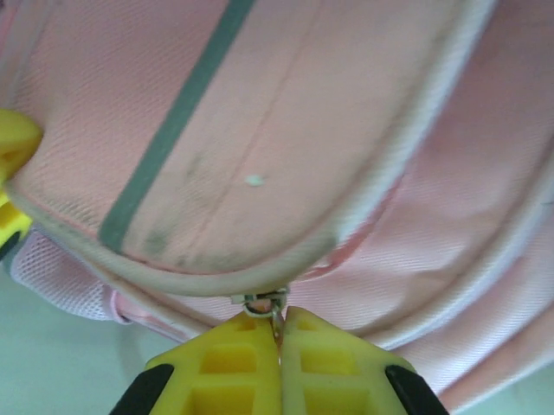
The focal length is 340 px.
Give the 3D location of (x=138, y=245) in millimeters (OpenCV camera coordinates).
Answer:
(-40, 11, 98)

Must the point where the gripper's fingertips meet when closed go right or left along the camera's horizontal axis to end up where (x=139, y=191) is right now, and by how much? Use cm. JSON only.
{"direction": "left", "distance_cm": 4.2}

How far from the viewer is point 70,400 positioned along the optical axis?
0.862 ft

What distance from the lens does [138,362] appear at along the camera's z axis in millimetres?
245

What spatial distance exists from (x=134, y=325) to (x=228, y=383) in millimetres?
222

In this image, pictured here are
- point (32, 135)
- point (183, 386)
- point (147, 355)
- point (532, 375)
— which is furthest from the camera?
point (147, 355)

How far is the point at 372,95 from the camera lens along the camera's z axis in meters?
0.087

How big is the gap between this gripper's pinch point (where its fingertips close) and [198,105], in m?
0.070

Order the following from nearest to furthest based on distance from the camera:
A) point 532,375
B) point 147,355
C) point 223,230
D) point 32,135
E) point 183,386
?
point 183,386 < point 223,230 < point 32,135 < point 532,375 < point 147,355

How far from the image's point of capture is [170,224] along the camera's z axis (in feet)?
0.320

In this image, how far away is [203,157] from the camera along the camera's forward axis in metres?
0.100

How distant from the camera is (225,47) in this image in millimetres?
103

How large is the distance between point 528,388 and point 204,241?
180 mm

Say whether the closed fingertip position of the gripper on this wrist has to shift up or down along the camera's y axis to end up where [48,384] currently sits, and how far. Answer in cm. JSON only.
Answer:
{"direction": "down", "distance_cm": 11.0}

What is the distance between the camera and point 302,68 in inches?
3.74

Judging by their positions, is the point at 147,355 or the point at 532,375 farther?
the point at 147,355

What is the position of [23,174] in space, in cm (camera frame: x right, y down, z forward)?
(-8.5, -1.1, 11.3)

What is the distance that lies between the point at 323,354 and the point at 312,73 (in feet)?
0.236

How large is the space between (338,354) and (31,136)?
0.121m

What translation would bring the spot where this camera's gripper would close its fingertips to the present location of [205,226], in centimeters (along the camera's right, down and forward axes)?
(-2.1, -2.8, 0.0)

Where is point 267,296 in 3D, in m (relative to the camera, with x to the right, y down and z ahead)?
(-0.002, 0.023, 0.087)

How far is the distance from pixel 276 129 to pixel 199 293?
0.159 feet

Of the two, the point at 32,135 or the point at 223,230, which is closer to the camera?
the point at 223,230

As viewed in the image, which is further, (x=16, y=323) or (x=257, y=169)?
(x=16, y=323)

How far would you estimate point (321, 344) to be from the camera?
2.84 inches

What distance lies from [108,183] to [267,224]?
0.179 feet

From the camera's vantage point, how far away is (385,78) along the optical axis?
0.282ft
